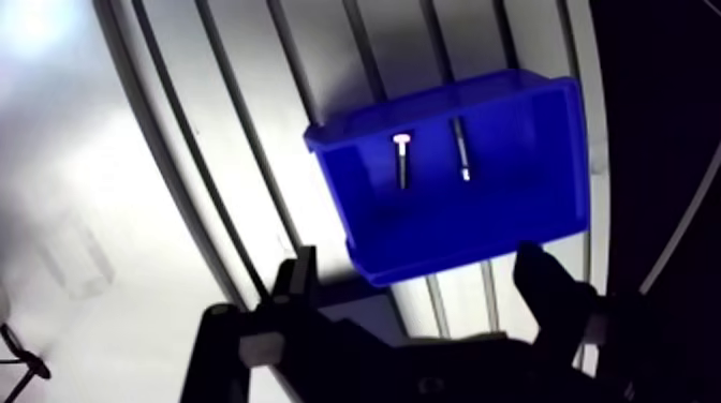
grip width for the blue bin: 116 mm
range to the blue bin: 289 mm
